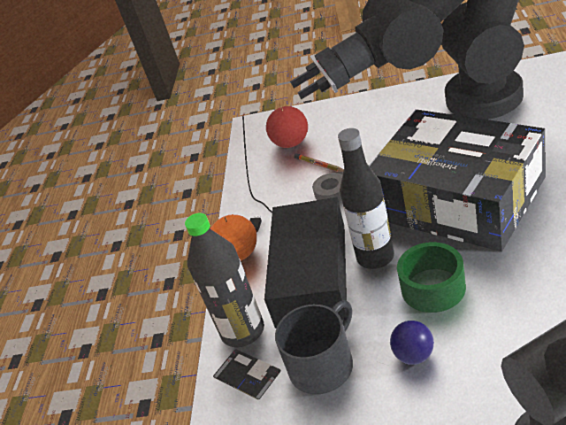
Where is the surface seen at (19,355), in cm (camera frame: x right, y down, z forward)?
(-82.4, 44.7, 216.6)

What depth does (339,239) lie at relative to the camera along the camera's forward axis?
3.431 ft

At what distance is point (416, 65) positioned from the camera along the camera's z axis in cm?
120.7

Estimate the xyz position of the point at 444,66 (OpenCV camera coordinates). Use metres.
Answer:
(0.665, -0.600, 2.853)

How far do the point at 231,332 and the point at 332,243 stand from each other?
0.198 meters

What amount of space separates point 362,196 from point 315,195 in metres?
0.249

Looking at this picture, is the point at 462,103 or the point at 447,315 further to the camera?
the point at 462,103

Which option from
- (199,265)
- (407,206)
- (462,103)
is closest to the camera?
(199,265)

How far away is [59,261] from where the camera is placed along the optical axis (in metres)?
2.483

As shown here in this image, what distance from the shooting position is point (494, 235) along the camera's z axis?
1.010 metres

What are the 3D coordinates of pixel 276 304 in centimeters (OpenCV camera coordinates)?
(-0.9, 13.0, 98.2)

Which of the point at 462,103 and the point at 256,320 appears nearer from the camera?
the point at 256,320

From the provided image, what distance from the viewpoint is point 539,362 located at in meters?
0.643

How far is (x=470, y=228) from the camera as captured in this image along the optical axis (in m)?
1.029

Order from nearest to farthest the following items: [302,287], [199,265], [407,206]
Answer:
1. [199,265]
2. [302,287]
3. [407,206]

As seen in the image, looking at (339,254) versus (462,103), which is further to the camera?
(462,103)

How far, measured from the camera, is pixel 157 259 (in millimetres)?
2357

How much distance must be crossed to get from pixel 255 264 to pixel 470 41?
530 mm

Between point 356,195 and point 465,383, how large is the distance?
0.289m

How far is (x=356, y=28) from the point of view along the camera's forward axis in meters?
1.217

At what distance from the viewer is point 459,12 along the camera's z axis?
4.096 feet

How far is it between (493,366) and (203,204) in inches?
69.17

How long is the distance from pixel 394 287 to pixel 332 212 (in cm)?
15.4
